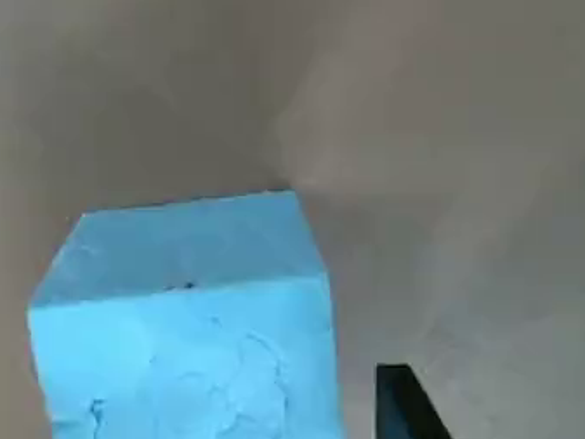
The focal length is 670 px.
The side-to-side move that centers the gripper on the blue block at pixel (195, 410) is 3 mm to the right.
